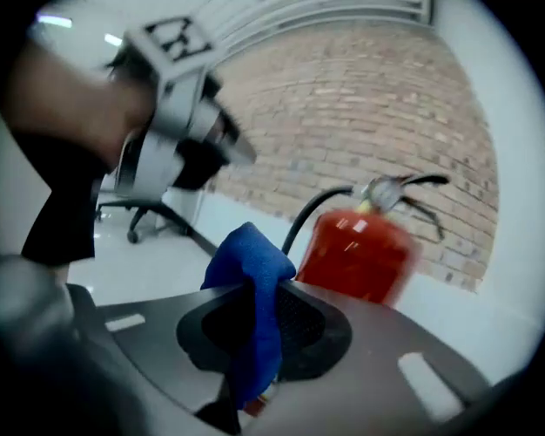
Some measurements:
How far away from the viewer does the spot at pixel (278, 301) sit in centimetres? 9.6
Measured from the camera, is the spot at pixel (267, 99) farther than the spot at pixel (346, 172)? Yes.
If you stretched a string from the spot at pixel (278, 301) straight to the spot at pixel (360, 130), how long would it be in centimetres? 66.1
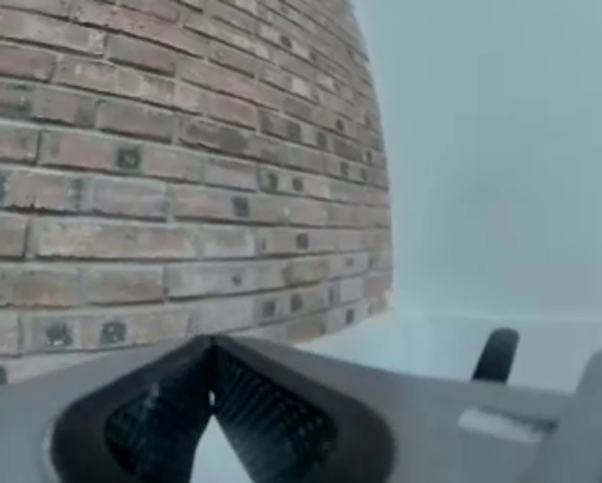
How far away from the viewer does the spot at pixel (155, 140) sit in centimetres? 34.4
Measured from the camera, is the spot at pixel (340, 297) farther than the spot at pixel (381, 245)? No.
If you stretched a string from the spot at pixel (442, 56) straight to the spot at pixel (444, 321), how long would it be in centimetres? 75.7
